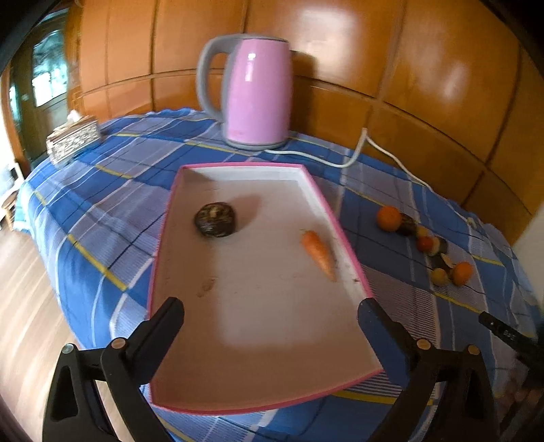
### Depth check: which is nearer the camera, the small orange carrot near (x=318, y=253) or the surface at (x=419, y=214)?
small orange carrot near (x=318, y=253)

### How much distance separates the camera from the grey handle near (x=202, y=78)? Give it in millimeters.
280

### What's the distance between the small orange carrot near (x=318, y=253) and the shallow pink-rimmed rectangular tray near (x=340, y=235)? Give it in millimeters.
31

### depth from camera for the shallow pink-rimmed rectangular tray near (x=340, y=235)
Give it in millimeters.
217

